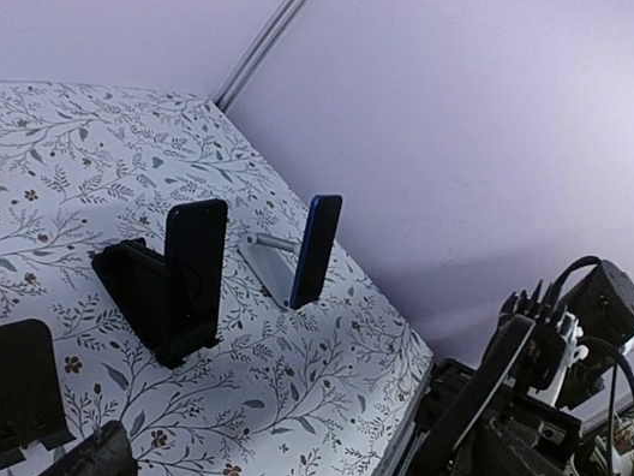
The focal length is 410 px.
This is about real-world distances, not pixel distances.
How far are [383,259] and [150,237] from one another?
0.460 meters

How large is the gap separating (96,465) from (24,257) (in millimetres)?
340

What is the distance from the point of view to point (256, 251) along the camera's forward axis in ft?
1.876

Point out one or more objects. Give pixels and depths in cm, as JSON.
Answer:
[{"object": "phone", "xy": [483, 382], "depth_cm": 9.7}, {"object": "white stand", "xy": [263, 266], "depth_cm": 55.8}]

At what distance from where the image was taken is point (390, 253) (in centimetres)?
76.9

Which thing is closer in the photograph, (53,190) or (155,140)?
(53,190)

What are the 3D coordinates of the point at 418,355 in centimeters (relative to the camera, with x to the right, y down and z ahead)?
(17.7, 20.2, 67.7)

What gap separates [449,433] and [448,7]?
29.33 inches

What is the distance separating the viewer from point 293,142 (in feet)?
2.700

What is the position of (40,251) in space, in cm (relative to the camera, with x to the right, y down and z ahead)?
(-26.9, 1.3, 33.6)

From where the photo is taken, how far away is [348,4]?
714 mm

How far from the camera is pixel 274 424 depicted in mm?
390

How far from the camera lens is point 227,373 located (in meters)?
0.399

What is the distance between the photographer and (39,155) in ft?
1.342

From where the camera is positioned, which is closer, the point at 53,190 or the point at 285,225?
the point at 53,190

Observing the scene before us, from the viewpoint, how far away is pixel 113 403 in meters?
0.295

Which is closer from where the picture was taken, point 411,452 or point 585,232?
point 411,452

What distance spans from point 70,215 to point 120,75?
349mm
